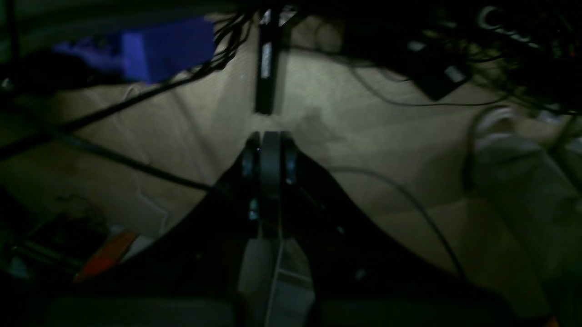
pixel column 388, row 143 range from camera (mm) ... 394
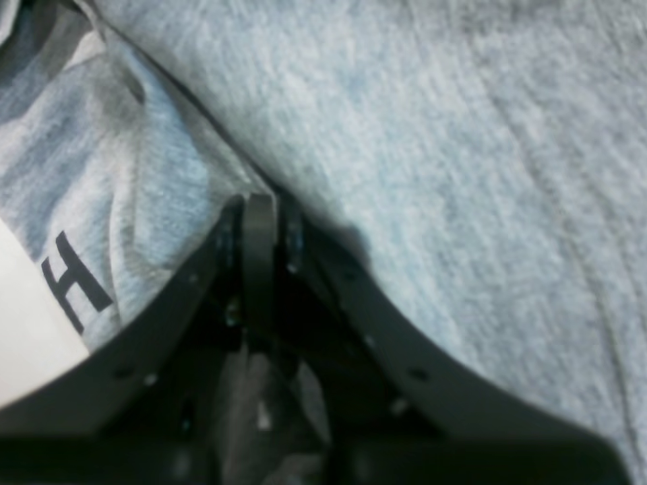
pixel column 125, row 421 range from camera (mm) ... 47
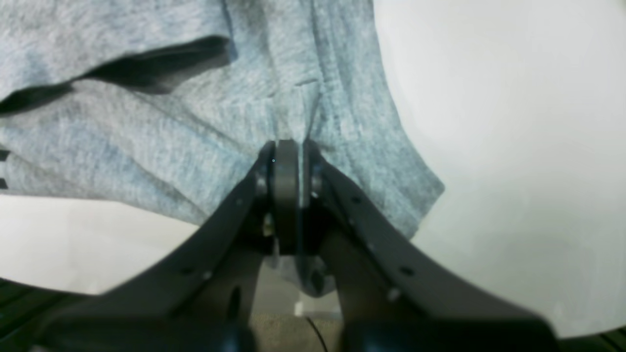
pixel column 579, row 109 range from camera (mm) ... 115
